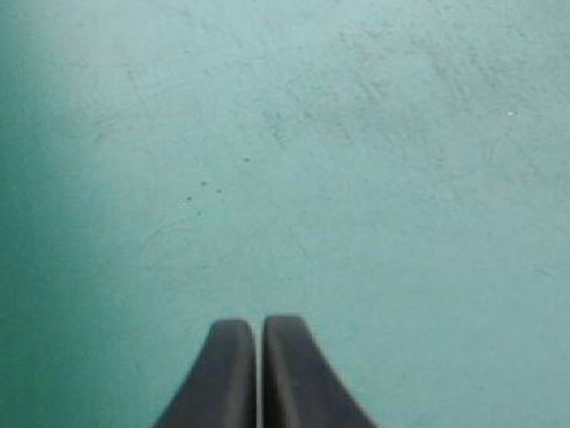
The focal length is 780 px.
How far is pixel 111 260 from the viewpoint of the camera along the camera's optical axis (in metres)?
0.39

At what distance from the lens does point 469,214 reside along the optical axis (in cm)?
40.4

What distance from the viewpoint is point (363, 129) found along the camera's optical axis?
1.490ft

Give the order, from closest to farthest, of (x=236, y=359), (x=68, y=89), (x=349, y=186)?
(x=236, y=359) < (x=349, y=186) < (x=68, y=89)

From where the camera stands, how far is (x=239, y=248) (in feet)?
1.29

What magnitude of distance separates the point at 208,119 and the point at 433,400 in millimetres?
217

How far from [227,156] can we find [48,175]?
102 mm

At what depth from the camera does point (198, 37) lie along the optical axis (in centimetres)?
52.8

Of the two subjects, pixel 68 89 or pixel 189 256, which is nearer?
pixel 189 256

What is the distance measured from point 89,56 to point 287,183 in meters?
0.18

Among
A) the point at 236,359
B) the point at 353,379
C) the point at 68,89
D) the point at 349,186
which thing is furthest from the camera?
the point at 68,89

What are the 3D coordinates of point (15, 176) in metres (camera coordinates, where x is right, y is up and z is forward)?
(-0.153, 0.021, 0.437)

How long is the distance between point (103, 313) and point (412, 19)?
0.30m

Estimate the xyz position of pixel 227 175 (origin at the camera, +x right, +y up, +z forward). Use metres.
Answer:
(-0.032, 0.022, 0.432)

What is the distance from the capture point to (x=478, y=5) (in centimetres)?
54.0

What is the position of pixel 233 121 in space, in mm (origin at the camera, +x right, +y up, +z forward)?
(-31, 56, 464)

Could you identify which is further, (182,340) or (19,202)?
(19,202)

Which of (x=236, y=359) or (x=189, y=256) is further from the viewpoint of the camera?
(x=189, y=256)

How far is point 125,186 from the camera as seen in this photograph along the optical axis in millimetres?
428

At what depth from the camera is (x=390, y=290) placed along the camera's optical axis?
0.37m

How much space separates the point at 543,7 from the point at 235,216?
27.7 centimetres

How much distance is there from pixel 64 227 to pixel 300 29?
22.1 centimetres

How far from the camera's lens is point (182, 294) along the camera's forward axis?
1.229 ft
